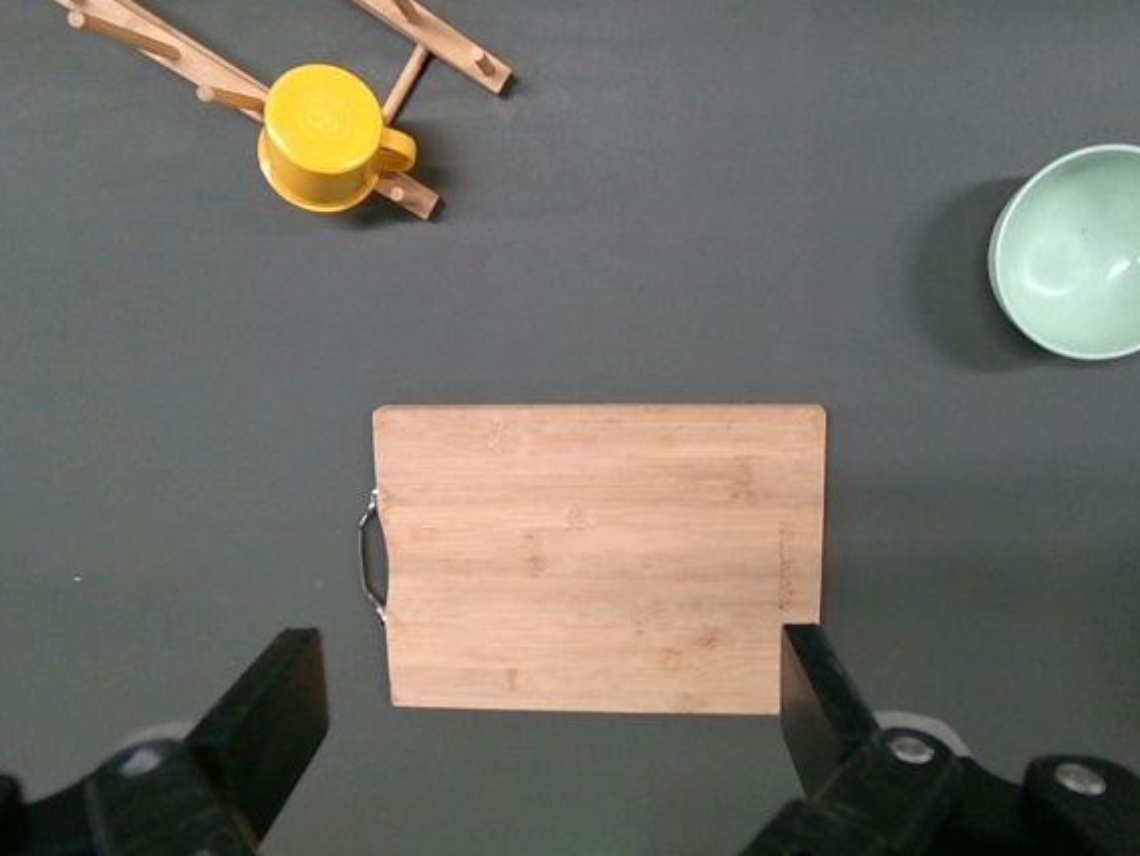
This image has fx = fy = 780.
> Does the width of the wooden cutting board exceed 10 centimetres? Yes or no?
Yes.
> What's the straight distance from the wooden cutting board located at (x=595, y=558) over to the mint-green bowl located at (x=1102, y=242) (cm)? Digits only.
42.1
